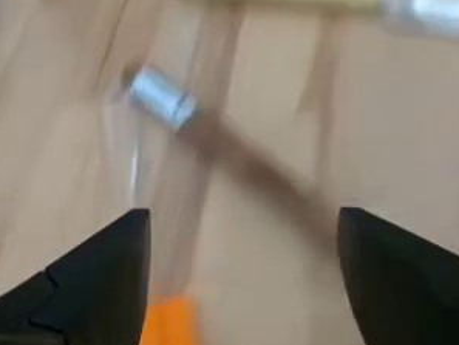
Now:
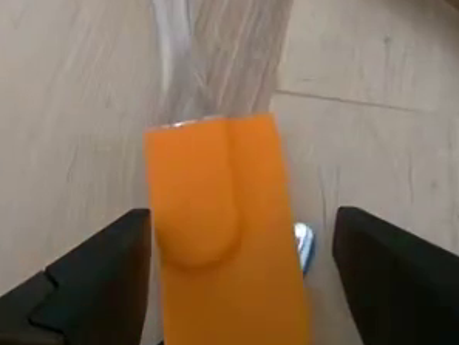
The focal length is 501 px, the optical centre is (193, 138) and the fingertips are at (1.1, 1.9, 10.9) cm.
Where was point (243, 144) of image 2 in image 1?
[167, 318]
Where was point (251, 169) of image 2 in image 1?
[172, 338]
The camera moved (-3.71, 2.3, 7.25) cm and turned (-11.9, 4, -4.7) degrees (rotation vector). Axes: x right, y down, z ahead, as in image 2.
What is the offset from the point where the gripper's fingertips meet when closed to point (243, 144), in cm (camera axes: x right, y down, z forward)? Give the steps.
Match in image 1: (167, 318)
Lens distortion: small
With the camera's turn undone = (167, 318) rotated by (11.9, -4, 4.7) degrees = (124, 204)
Disparity in x = 124 - 243 = -119 px
Pixels from centre = 124 - 193 = -69 px
Depth = (focal length * move right - pixels from centre * move ahead) / disparity = (501 * (-3.71) - (-69) * 7.25) / (-119) = (-1858.71 - (-500.25)) / (-119) = -1358.46 / (-119) = 11.4 cm
Right of the camera = (x - centre x) * depth / focal length = (243 - 193) * 11.4 / 501 = 1.1 cm
Down from the camera = (y - centre y) * depth / focal length = (144 - 138) * 11.4 / 501 = 0.1 cm
From the fingertips = (right, down, depth) - fingertips = (1.1, 0.1, 11.4) - (1.1, 1.9, 10.9) = (0.0, -1.8, 0.5) cm
Is that point where the fingertips would close? maybe
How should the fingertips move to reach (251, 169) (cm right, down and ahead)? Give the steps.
Match in image 1: (172, 338)
Lens distortion: small
With the camera's turn undone = (172, 338) rotated by (11.9, -4, 4.7) degrees = (128, 222)
Disparity in x = 128 - 251 = -123 px
Pixels from centre = 128 - 193 = -65 px
Depth = (focal length * move right - pixels from centre * move ahead) / disparity = (501 * (-3.71) - (-65) * 7.25) / (-123) = (-1858.71 - (-471.25)) / (-123) = -1387.46 / (-123) = 11.3 cm
Right of the camera = (x - centre x) * depth / focal length = (251 - 193) * 11.3 / 501 = 1.3 cm
Down from the camera = (y - centre y) * depth / focal length = (169 - 138) * 11.3 / 501 = 0.7 cm
From the fingertips = (right, down, depth) - fingertips = (1.3, 0.7, 11.3) - (1.1, 1.9, 10.9) = (0.2, -1.2, 0.4) cm
Is that point where the fingertips would close? maybe
